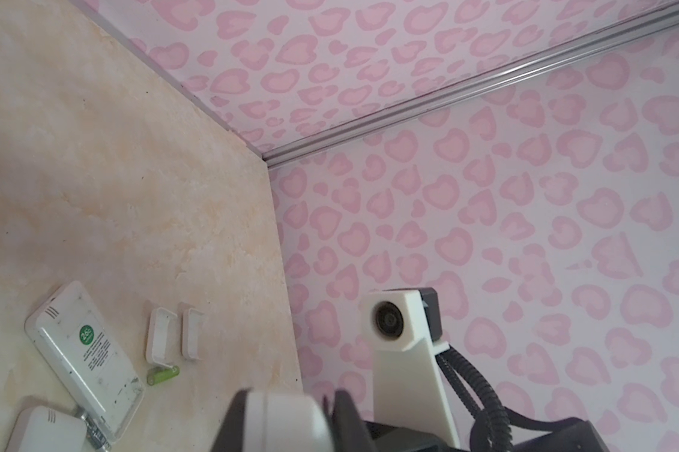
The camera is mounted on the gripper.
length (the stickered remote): 134 millimetres
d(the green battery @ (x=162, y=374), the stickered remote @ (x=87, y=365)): 110 millimetres
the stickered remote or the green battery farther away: the green battery
